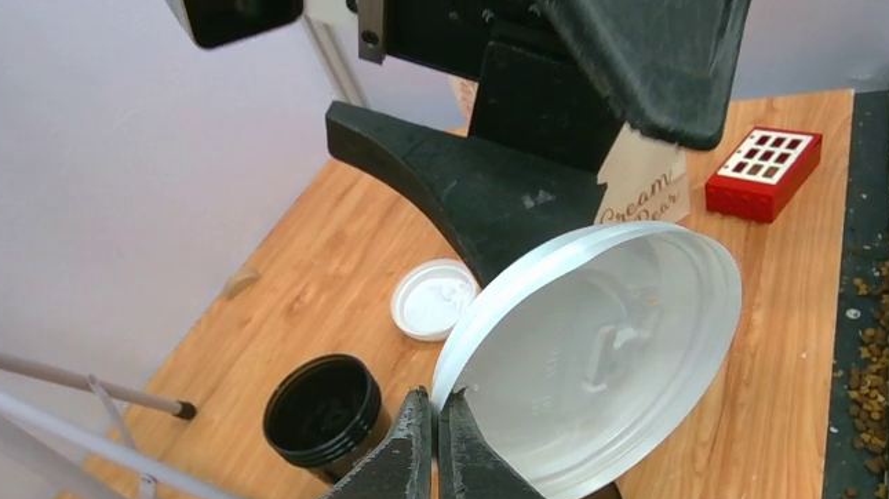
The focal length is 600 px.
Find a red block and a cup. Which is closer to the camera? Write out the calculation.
Red block: at (771, 163), depth: about 54.8 cm
Cup: at (324, 418), depth: about 49.3 cm
Comparison: 49.3 < 54.8
Closer: cup
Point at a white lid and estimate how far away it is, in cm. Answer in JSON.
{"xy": [585, 352], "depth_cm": 16.0}
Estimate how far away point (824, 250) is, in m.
0.50
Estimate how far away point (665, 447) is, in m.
0.44
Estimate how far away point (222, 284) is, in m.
0.82
